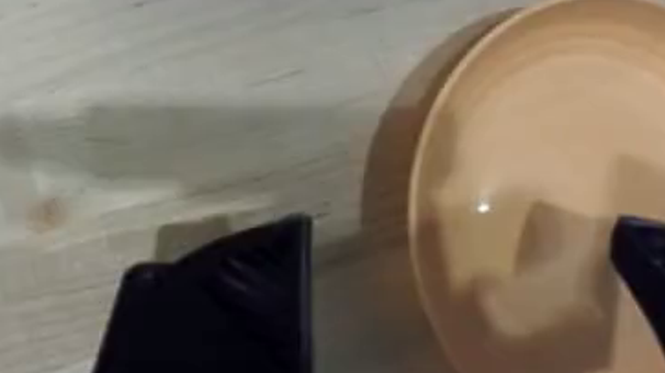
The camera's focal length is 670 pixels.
<question>Estimate the camera's range to the point at x=24, y=318. Give it in cm. Round it.</question>
<answer>about 22 centimetres</answer>
<question>how far is the point at x=610, y=199 from the point at x=248, y=116 in real life
Give it in cm. Round it.</question>
<answer>about 15 centimetres</answer>
<question>How far off is the point at x=491, y=56 from whoever took this picture, in cm? Round it.</question>
<answer>about 26 centimetres</answer>
